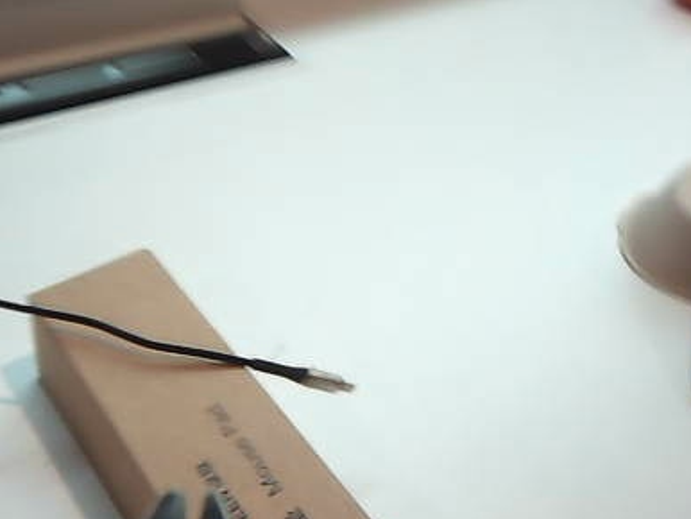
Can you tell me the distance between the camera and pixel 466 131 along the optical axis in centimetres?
66.0

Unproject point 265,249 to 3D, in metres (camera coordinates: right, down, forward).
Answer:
(-0.051, -0.006, 0.524)

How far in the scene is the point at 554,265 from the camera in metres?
0.557

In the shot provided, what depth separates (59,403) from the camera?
0.402 m

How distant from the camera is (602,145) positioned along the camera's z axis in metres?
0.673

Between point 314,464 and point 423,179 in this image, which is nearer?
point 314,464

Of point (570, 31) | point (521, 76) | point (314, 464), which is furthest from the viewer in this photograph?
point (570, 31)

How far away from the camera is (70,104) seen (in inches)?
23.86

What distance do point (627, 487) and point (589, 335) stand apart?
10.2 cm

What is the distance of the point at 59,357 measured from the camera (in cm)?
37.2

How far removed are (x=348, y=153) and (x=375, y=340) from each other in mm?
185

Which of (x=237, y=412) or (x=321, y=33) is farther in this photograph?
(x=321, y=33)

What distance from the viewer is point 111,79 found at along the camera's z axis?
63.9cm

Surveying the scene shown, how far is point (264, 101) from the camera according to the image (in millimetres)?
650

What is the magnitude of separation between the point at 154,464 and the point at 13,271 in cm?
20.4

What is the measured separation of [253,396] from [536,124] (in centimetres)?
41.3

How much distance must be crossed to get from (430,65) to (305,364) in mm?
369

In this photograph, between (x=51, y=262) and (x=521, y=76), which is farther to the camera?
(x=521, y=76)

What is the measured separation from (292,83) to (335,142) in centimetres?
8.6

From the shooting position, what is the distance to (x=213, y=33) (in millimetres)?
716

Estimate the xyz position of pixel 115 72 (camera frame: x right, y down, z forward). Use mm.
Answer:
(-189, -154, 647)

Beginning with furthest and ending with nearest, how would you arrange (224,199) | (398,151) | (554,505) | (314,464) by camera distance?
(398,151) → (224,199) → (554,505) → (314,464)

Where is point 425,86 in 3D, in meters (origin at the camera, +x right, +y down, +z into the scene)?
(0.069, -0.149, 0.700)
